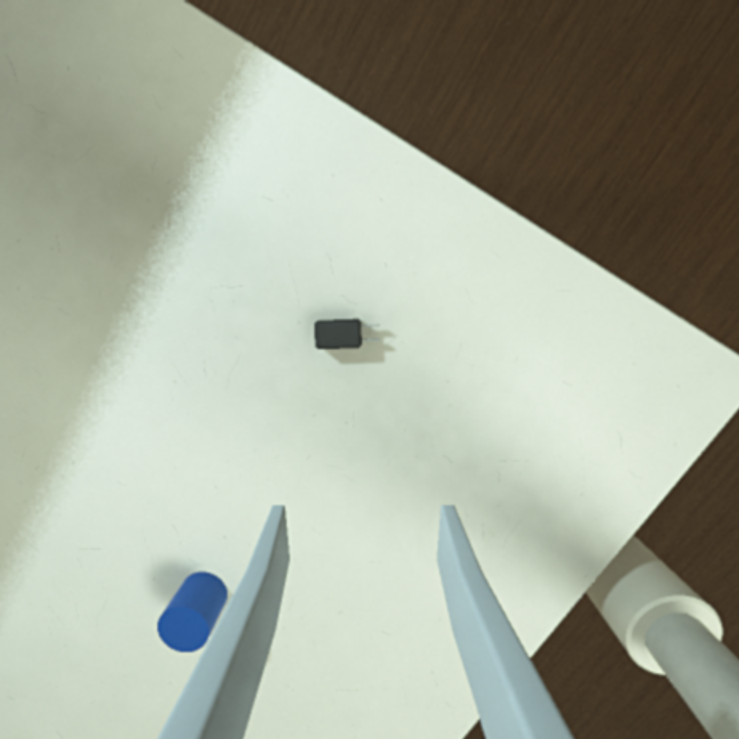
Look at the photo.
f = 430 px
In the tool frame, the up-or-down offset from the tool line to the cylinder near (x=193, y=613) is 10 inches down.
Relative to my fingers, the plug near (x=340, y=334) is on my left.
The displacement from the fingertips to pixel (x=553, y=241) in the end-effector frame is 7 inches right, 3 inches up and 11 inches forward.
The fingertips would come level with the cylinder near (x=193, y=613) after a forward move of 7 inches.
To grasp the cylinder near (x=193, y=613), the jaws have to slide left.
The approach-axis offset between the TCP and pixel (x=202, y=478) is 10 inches.
